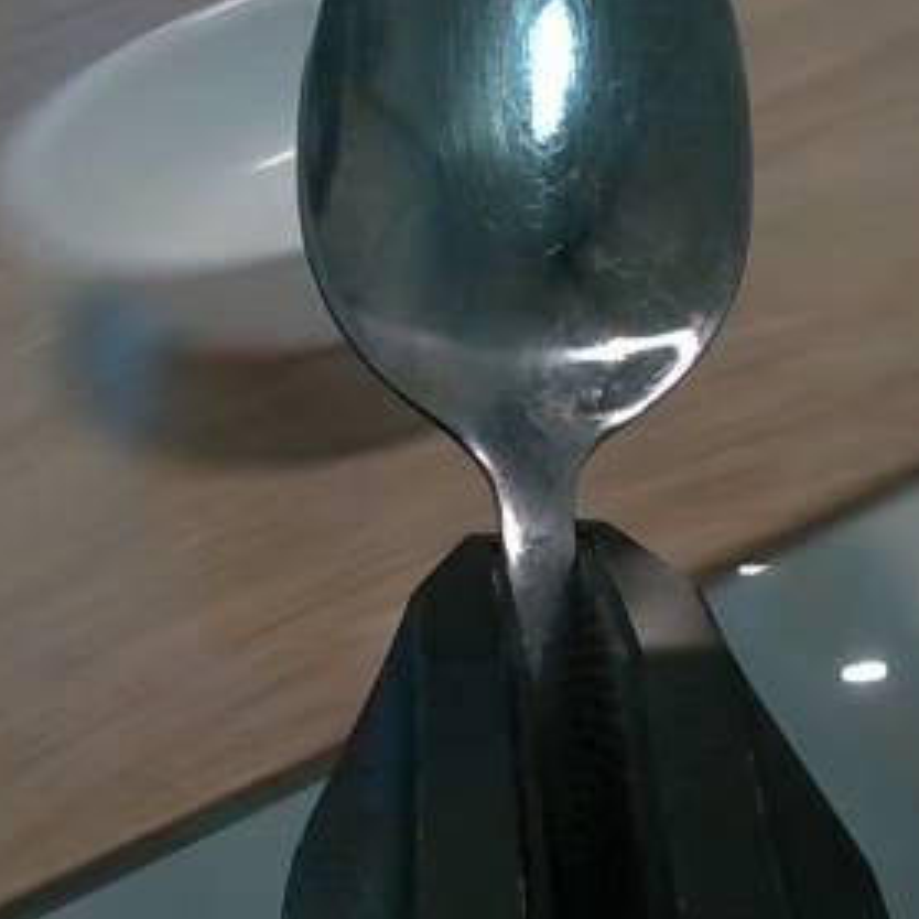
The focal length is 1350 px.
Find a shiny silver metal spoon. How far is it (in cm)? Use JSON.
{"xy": [527, 117], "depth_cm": 12.1}
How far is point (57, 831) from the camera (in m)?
0.228
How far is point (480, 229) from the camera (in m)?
0.120
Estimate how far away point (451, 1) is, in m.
0.122
